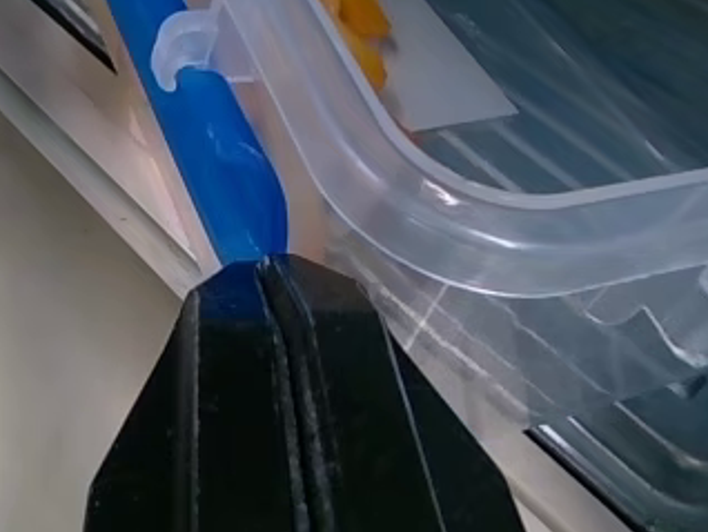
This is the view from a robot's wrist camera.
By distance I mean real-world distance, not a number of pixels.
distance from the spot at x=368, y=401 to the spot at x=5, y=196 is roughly 183 millimeters
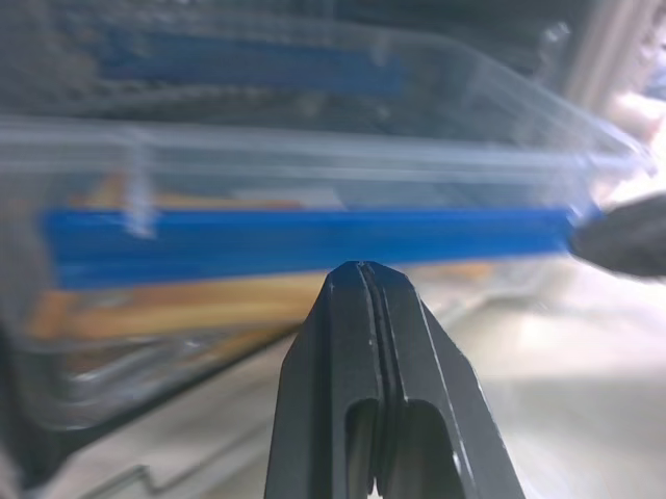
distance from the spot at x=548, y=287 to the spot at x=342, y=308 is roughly 206 millimeters
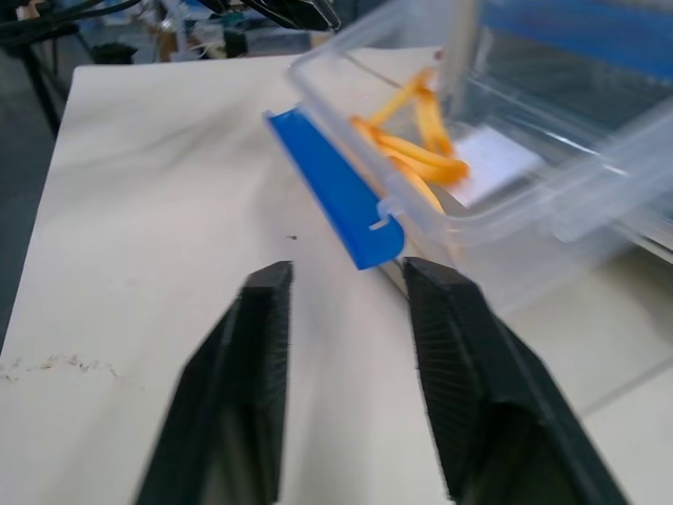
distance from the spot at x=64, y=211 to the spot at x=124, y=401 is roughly 179 millimeters
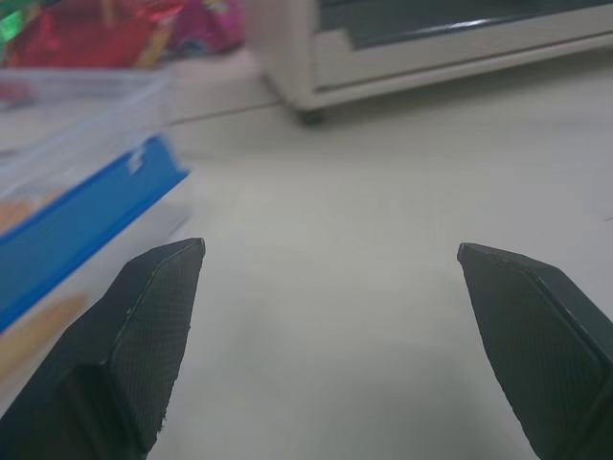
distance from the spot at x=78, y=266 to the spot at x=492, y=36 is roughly 261 millimeters
